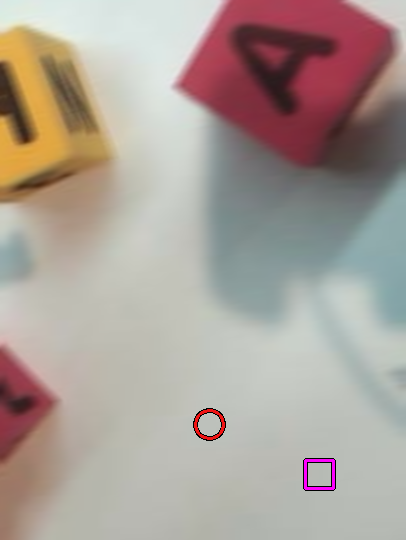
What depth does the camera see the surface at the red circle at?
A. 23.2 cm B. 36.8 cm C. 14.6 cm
B. 36.8 cm

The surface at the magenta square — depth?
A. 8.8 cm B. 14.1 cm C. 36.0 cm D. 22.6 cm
C. 36.0 cm

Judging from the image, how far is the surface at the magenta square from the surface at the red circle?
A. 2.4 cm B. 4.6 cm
B. 4.6 cm

